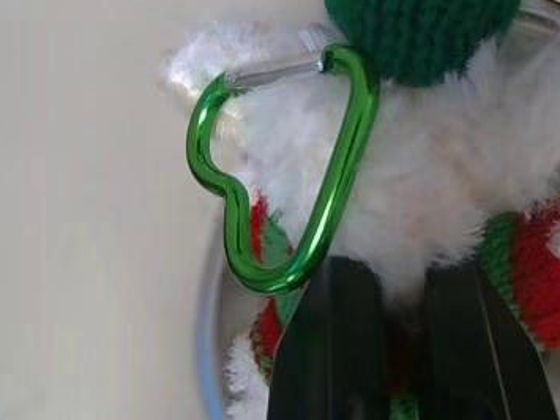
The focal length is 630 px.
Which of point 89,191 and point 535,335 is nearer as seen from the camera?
point 535,335

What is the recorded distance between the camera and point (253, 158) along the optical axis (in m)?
0.10

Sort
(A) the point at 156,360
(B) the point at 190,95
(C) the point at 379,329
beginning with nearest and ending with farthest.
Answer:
(C) the point at 379,329 < (B) the point at 190,95 < (A) the point at 156,360

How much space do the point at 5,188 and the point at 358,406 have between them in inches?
11.16

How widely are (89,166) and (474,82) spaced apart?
235mm

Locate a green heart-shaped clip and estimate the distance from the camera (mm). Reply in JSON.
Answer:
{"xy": [287, 174], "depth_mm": 99}

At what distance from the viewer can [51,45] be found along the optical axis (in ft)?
1.07

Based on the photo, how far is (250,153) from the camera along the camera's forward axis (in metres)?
0.10

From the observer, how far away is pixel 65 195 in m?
0.30

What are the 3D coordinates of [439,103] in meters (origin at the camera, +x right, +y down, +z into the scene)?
(0.023, -0.016, 0.089)

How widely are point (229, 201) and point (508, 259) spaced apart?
4.6 centimetres

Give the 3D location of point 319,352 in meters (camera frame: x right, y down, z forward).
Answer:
(0.005, 0.017, 0.074)

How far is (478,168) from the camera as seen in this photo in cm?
9.0

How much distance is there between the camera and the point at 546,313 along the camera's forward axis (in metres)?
0.10

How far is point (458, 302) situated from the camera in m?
0.08

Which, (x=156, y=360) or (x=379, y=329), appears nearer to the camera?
(x=379, y=329)

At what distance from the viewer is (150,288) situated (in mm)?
260
